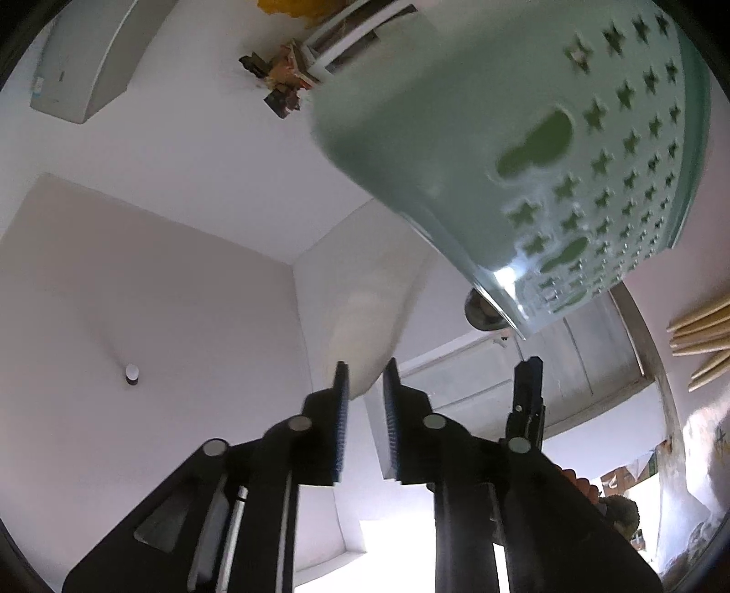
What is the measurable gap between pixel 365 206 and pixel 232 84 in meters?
1.750

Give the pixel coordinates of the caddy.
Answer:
(548, 137)

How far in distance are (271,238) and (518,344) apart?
99.45 inches

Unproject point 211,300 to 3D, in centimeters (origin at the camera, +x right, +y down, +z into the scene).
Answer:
(-132.0, -0.8, 221.4)

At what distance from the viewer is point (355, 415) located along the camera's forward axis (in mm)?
2236

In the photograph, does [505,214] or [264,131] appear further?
[264,131]

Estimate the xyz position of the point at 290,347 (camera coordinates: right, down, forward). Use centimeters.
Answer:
(-69.7, 44.8, 268.4)

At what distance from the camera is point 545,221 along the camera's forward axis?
72 millimetres

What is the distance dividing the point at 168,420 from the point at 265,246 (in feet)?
6.673

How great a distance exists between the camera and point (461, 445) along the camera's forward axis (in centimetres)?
6.5

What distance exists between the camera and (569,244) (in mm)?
83

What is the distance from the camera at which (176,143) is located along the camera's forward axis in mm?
1569

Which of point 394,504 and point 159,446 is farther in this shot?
point 394,504

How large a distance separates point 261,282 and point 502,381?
2.416m

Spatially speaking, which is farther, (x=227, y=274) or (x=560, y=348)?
(x=227, y=274)

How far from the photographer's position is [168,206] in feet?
6.782

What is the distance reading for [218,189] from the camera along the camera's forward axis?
6.889 ft

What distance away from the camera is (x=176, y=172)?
1.799 metres
